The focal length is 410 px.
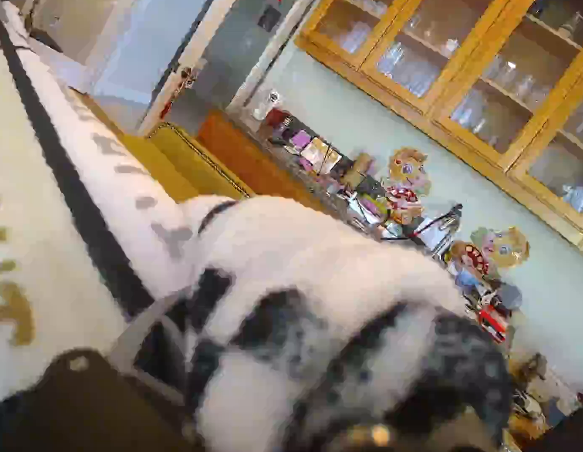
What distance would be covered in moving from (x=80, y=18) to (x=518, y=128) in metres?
3.379

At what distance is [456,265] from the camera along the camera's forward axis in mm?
2122

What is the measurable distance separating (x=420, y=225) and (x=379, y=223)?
0.459 m

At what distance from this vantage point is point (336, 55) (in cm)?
213.0

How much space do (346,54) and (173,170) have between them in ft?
4.703

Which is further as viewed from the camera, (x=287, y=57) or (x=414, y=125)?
(x=287, y=57)

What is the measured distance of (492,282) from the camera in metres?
2.124

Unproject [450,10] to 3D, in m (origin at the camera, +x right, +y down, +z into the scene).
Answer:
(0.801, -1.038, 1.903)

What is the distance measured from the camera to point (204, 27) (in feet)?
6.462

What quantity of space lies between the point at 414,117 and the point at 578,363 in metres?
1.464

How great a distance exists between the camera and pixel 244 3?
7.446 ft

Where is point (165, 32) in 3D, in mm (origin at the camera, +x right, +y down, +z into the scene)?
(-1053, -1627, 3195)

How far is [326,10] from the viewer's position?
2145 millimetres

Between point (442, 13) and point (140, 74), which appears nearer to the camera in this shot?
point (442, 13)

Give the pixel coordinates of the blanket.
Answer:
[297, 283]

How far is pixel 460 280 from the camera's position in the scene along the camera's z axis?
2.031m

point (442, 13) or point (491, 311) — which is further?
point (442, 13)

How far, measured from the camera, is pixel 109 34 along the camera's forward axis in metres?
3.140
